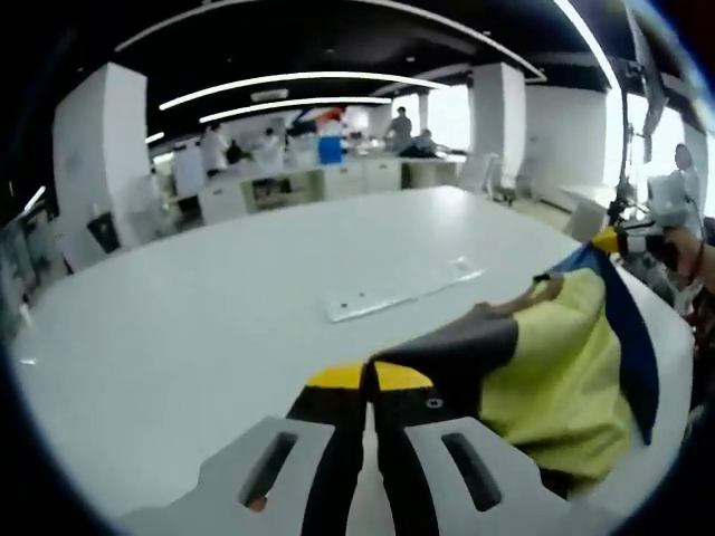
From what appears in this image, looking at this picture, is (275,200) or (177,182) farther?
(275,200)

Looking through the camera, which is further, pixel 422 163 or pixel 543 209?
pixel 543 209

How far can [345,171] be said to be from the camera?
6.916ft

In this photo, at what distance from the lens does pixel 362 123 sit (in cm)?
535.4

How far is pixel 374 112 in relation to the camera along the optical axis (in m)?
5.350

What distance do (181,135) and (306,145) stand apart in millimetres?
4851

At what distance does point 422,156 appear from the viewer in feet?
8.411

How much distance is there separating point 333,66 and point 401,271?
5330 millimetres

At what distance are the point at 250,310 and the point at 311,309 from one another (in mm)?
97

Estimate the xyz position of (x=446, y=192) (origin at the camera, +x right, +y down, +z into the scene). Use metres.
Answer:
(0.340, -0.298, 0.934)

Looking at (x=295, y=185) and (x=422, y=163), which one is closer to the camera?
(x=422, y=163)

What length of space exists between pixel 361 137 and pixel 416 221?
17.321 feet

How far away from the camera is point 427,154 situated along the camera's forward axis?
2566 millimetres

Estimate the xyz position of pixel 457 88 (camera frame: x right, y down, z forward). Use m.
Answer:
(2.049, -3.899, 3.961)

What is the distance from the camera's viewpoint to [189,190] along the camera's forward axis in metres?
1.592

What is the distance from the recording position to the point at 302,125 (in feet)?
15.987

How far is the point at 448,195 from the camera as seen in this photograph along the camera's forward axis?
893mm

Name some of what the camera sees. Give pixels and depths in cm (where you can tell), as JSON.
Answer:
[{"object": "garment", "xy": [559, 370]}, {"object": "white table", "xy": [223, 325], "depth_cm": 29.9}]
